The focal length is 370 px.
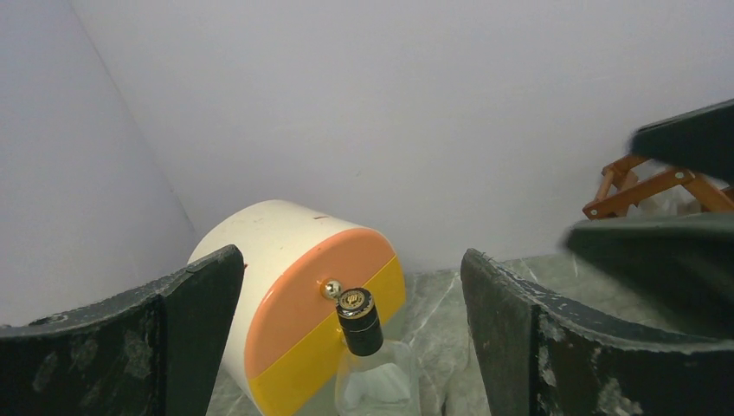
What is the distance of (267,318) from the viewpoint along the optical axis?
349mm

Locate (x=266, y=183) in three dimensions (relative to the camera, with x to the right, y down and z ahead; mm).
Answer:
(-166, -45, 620)

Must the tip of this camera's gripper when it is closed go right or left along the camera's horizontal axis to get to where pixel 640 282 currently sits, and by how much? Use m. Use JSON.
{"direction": "right", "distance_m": 0.100}

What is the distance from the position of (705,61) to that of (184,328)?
693 millimetres

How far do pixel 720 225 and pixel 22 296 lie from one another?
502mm

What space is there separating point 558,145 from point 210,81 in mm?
529

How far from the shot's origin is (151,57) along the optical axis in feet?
1.712

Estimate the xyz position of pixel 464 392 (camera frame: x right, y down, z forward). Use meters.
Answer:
(0.092, 0.170, 0.349)

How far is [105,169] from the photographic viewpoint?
1.598 feet

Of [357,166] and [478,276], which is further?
[357,166]

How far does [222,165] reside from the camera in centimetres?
60.5

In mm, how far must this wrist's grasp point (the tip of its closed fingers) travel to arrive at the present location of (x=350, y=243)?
262

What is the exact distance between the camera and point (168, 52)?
0.518 meters

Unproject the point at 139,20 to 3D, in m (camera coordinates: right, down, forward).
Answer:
(-0.305, -0.256, 0.498)

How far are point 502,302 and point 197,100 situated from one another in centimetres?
56.8

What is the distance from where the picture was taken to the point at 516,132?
1.844 feet

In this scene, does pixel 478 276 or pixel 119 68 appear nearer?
pixel 478 276

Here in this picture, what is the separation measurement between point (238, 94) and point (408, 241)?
1.205 ft

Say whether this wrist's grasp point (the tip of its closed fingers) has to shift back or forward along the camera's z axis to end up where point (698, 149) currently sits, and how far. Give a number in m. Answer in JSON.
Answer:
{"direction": "forward", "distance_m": 0.026}

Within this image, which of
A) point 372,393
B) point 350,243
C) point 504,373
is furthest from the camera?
point 350,243

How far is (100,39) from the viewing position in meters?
0.508

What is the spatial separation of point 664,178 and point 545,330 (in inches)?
18.41

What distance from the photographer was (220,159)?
0.601 metres

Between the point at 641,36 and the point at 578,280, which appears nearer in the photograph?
the point at 641,36

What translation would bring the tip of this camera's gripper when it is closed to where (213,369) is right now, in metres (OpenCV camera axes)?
(-0.043, 0.034, -0.029)

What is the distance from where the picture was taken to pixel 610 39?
0.495 meters

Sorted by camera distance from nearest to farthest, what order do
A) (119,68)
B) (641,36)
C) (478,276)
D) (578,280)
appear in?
(478,276) < (641,36) < (119,68) < (578,280)
